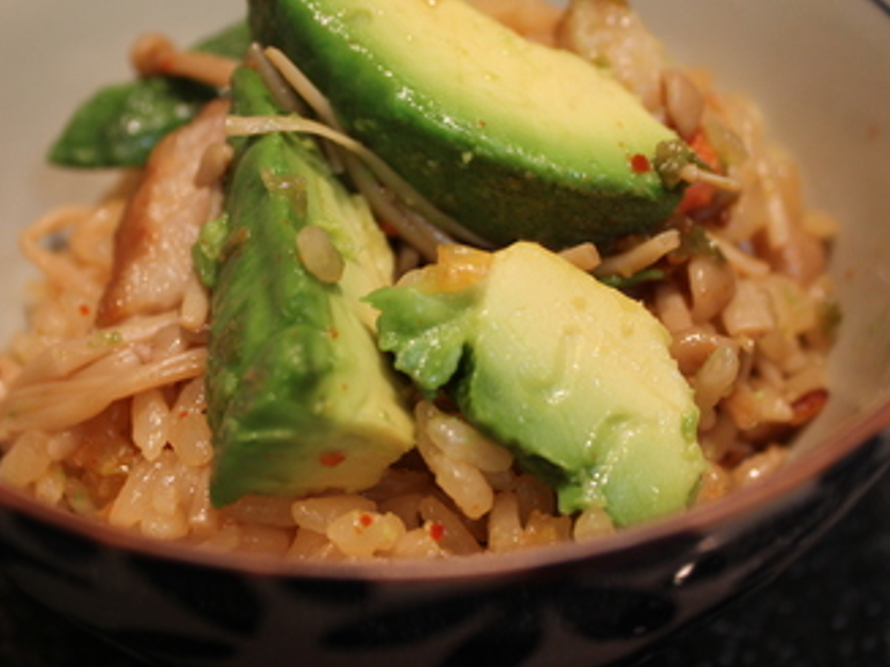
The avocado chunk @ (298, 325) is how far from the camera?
16.4 cm
